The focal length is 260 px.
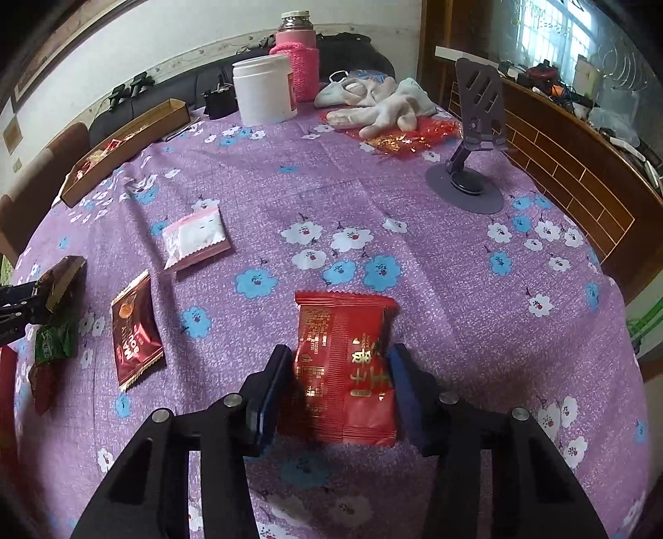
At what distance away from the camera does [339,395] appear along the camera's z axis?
0.100 metres

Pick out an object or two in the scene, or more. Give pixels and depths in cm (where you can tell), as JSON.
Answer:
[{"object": "purple phone stand", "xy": [482, 103], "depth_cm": 14.1}, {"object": "green packet", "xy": [54, 340]}, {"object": "dark brown packet", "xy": [135, 332], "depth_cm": 11.9}, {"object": "pink packet", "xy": [195, 239], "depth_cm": 15.9}, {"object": "pink-sleeved bottle", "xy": [298, 62]}, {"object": "red snack packet", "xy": [344, 332], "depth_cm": 11.4}]

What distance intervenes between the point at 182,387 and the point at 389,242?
0.508 ft

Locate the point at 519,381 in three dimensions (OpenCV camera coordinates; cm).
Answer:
(10.1, 5.4, 10.9)

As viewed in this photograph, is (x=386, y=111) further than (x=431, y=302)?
Yes

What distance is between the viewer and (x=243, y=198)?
7.84 inches

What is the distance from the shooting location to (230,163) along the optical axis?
236 mm

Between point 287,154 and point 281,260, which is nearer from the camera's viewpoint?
point 281,260

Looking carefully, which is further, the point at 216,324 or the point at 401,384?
the point at 216,324

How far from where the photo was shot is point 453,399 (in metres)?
0.073

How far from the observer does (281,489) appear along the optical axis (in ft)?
0.285

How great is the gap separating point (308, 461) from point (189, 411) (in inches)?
2.64

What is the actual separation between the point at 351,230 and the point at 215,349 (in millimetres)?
117

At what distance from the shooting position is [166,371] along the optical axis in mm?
116

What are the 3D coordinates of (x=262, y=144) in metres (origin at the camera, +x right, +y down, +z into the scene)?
(-0.090, -0.166, 0.258)

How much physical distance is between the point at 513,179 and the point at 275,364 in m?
0.284

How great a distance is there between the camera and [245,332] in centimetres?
13.4

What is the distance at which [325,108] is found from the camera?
1.071 feet
